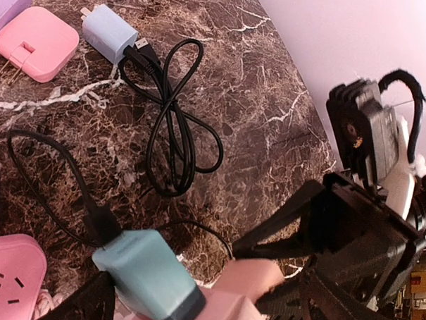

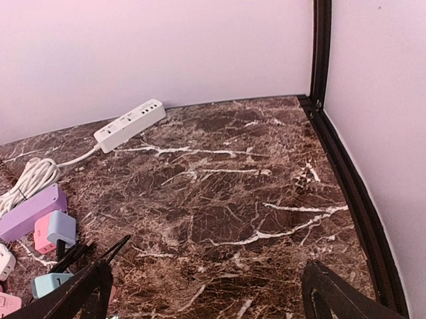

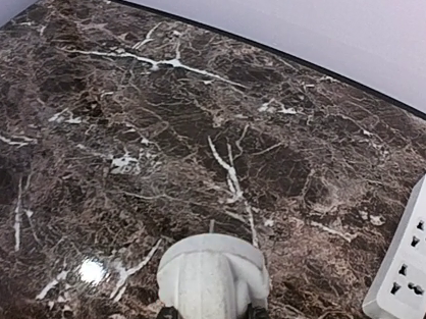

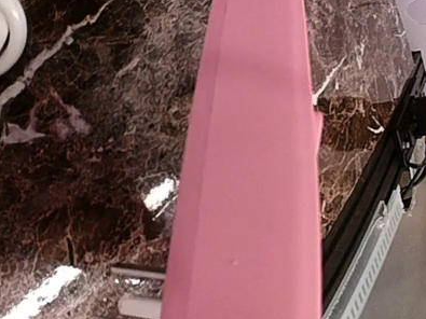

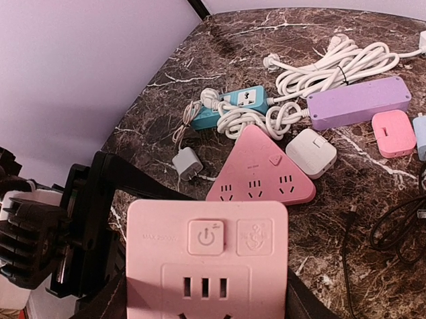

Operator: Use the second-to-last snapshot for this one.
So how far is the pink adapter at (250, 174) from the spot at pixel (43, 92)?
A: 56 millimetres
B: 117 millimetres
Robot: B
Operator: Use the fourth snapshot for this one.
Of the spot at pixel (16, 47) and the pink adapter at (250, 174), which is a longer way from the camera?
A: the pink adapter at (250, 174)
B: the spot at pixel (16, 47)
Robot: B
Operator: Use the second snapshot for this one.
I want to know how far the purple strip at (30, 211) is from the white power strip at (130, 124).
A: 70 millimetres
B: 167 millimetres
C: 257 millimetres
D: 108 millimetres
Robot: C
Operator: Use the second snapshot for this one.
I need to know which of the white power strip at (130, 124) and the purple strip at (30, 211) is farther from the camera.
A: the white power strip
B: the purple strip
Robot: A
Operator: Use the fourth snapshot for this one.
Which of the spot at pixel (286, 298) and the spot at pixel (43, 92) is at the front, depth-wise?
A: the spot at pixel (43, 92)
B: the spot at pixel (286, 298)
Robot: B
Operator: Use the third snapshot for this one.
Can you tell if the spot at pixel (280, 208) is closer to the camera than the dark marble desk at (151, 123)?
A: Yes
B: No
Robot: A
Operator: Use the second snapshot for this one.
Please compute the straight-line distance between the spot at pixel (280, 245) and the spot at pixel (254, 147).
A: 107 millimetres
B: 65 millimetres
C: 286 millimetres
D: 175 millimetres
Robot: D
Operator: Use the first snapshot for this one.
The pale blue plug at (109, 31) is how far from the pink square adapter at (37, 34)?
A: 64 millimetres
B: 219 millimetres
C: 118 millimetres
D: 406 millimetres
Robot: A
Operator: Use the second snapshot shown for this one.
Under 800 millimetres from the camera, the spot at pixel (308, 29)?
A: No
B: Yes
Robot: B
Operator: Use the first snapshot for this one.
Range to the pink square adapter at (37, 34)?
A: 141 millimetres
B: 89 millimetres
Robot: A
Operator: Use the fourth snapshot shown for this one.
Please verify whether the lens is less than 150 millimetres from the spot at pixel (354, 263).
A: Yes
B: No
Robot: B
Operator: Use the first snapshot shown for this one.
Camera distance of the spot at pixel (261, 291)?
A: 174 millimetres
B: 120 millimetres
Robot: B
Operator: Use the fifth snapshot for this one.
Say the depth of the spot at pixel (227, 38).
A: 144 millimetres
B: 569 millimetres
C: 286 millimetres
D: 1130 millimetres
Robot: B
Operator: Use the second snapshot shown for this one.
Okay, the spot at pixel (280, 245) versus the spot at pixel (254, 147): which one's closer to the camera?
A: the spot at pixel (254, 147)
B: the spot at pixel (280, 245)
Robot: B
